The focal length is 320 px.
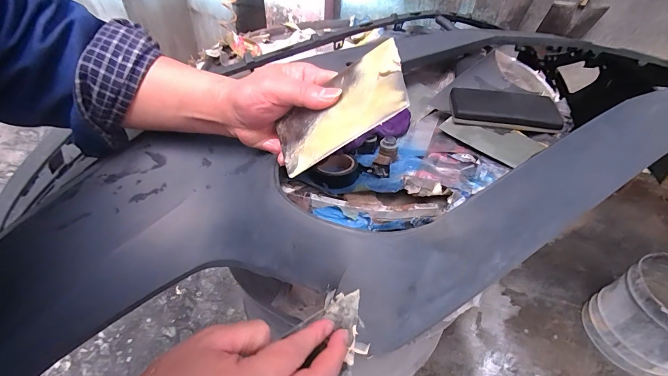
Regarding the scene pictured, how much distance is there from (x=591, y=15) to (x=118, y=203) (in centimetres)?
171.2

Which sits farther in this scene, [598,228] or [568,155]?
[598,228]

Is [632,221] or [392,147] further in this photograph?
[632,221]

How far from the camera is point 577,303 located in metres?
1.154

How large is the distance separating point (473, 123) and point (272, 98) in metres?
0.278

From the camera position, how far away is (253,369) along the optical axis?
183mm

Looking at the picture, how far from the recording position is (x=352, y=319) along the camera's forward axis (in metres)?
0.249

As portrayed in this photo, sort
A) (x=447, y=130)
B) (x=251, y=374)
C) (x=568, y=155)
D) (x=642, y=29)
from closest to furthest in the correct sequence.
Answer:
(x=251, y=374), (x=568, y=155), (x=447, y=130), (x=642, y=29)

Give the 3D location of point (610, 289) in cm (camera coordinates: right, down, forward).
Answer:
(91.3, 33.5, 105.8)

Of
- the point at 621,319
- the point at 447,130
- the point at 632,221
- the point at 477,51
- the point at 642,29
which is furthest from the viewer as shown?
the point at 632,221

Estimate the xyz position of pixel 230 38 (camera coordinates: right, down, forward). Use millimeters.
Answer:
(-176, -254, 545)

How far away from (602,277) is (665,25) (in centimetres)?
100.9

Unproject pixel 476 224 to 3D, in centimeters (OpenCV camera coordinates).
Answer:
(13.0, 3.3, 29.2)

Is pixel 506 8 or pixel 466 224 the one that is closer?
pixel 466 224

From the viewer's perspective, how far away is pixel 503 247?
0.306 metres

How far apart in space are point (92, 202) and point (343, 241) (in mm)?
257

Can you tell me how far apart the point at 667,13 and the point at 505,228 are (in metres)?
1.618

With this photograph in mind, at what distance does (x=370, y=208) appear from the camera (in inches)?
11.93

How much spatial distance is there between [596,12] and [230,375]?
1751mm

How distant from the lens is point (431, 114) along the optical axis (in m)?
0.470

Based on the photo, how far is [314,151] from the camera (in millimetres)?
247

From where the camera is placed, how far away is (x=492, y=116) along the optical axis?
1.328 feet

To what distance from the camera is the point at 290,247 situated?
0.892 feet
